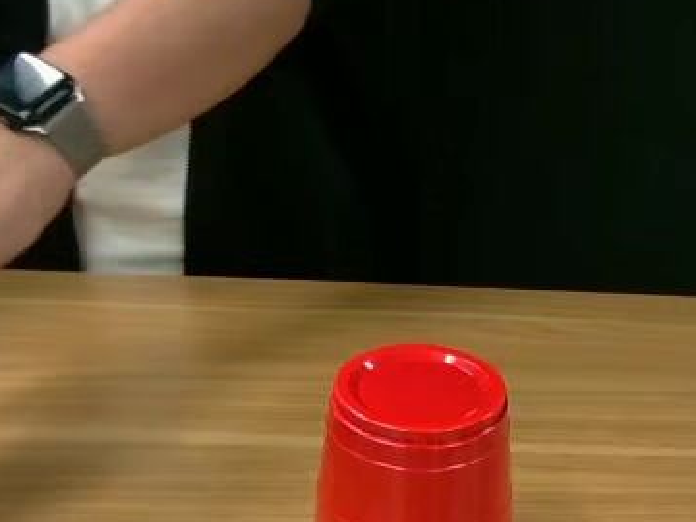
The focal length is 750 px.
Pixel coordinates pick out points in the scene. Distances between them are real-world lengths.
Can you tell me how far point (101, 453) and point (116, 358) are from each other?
0.111 meters

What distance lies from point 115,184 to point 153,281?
9.0cm

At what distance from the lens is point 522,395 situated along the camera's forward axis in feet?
1.548

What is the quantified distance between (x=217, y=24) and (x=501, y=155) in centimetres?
49.3

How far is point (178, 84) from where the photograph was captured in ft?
1.450

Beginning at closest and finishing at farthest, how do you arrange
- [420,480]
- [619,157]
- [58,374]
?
[420,480]
[58,374]
[619,157]

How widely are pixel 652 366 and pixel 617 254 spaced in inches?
18.53

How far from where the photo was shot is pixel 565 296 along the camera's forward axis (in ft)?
2.019

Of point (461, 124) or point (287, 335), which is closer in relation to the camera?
point (287, 335)

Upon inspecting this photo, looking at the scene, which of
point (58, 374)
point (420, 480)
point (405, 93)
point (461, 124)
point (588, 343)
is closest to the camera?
point (420, 480)

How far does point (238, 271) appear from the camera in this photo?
69.0 centimetres

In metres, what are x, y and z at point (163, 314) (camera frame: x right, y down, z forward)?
(-0.140, 0.042, 0.587)

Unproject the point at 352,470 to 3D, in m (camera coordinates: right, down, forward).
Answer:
(0.002, 0.070, 0.247)

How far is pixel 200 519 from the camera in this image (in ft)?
1.202

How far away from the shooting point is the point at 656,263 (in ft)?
3.156

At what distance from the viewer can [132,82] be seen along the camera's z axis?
1.381 feet

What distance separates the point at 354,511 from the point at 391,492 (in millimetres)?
18

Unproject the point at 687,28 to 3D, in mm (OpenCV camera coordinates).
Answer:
(397, -273, 864)

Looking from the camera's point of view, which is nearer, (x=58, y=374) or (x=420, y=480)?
(x=420, y=480)

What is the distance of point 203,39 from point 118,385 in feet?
0.719

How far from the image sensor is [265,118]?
25.44 inches

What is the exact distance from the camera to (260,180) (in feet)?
2.178
